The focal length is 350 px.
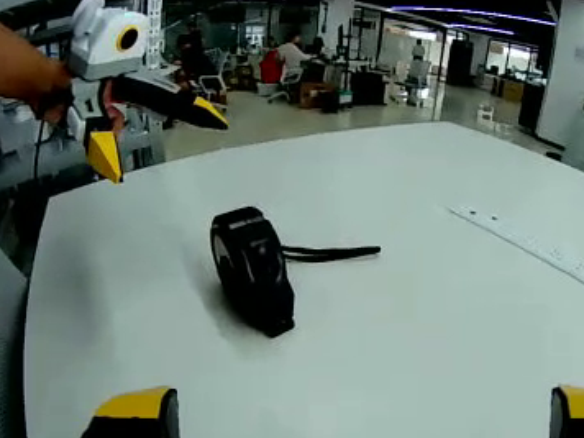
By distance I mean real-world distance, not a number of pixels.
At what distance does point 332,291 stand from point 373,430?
0.496 ft

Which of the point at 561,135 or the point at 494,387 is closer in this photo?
the point at 494,387

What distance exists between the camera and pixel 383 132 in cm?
88.3

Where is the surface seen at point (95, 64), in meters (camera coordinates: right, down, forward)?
(-0.191, -0.141, 0.265)

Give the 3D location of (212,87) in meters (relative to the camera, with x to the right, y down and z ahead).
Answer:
(-1.097, -1.692, 4.258)

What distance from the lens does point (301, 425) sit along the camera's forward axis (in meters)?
0.20

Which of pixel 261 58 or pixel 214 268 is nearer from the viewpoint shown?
pixel 214 268

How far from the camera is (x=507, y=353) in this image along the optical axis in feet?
0.79

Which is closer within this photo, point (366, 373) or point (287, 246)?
point (366, 373)

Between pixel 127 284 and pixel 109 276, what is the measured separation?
34 mm

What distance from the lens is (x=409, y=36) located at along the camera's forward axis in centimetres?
506.2

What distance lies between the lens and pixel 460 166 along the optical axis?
0.67m

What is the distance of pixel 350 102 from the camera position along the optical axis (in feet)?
15.33

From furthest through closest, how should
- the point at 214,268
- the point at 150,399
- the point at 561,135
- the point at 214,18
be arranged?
the point at 214,18, the point at 561,135, the point at 214,268, the point at 150,399

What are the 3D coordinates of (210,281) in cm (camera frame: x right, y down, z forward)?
(-8.5, 6.2, 34.7)

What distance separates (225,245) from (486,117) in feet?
17.90

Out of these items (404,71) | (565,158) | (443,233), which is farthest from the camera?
(404,71)

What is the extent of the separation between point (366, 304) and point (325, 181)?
297mm

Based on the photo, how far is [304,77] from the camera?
480.7 centimetres

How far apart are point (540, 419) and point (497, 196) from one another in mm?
443

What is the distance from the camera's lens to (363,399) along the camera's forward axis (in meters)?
0.22

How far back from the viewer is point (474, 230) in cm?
42.9

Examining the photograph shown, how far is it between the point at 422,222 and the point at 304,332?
252 mm
